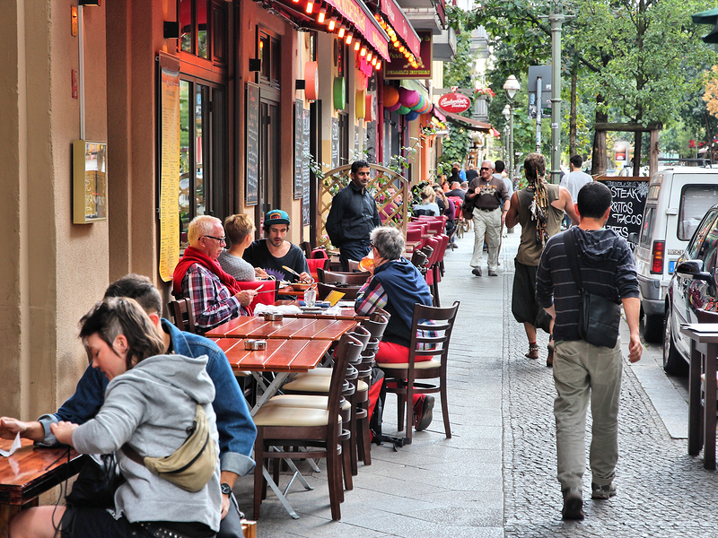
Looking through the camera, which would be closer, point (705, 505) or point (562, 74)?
point (705, 505)

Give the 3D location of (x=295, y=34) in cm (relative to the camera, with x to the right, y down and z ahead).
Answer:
(-83, -307, 1208)

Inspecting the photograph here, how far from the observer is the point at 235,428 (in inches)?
131

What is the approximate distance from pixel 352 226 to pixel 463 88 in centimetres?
3050

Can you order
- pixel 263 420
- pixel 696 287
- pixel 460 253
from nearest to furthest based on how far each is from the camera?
pixel 263 420
pixel 696 287
pixel 460 253

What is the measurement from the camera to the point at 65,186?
5.12 metres

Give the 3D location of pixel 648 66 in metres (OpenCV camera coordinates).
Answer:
(6.88, -4.81, 22.09)

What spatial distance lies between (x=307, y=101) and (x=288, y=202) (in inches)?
76.4

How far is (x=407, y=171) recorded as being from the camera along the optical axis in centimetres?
2871

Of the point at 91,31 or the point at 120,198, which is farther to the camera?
the point at 120,198

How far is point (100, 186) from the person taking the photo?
556 centimetres

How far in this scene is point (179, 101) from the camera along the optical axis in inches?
299

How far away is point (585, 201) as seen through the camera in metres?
5.33

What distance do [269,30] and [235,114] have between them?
184 centimetres

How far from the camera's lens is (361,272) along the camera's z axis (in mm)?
9665

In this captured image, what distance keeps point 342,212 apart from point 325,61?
4.48 m

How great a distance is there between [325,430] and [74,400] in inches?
67.4

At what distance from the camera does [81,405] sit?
11.3 ft

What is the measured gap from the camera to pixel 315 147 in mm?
14633

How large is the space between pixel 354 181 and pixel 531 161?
2457 mm

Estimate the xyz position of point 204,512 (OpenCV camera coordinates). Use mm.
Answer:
(-502, 790, 2992)

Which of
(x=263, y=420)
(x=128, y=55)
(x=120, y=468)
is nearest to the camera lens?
(x=120, y=468)
